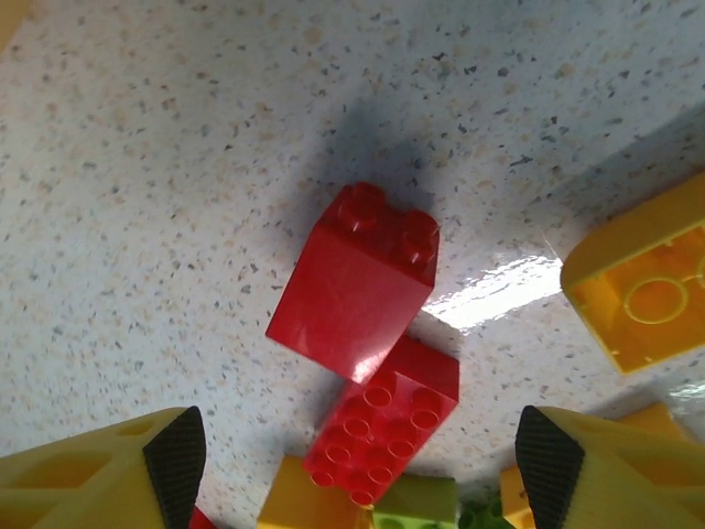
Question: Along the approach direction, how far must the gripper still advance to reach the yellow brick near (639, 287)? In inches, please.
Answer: 0.8

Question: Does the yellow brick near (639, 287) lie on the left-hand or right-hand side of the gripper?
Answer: right

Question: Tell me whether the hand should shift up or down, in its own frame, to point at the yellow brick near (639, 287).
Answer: up

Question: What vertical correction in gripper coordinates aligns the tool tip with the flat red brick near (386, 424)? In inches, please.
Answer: down 1.4

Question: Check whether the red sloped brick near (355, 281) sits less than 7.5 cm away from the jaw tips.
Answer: Yes

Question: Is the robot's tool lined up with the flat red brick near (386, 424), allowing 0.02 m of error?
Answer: No

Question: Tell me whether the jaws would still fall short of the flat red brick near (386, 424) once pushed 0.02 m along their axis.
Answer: Yes

